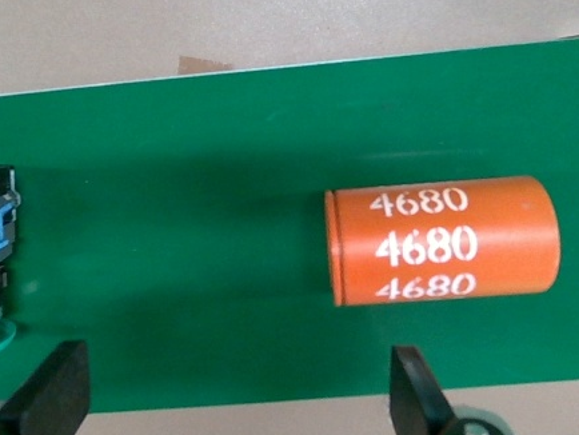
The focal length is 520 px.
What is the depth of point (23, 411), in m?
0.114
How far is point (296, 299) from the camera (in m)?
0.224
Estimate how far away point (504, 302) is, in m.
0.222
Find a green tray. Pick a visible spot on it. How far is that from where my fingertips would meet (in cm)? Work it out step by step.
Where the fingertips would meet: pixel (244, 358), depth ≈ 16.4 cm
Green tray: pixel (170, 251), depth ≈ 22.2 cm
Ahead = object depth - fingertip depth = 22.2 - 16.4 = 5.8 cm
Right of the fingertips ≈ -3.6 cm
Down from the fingertips ≈ -2.5 cm
Distance = √(ahead² + right² + down²) = √(5.8² + (-3.6)² + (-2.5)²) = 7.3 cm
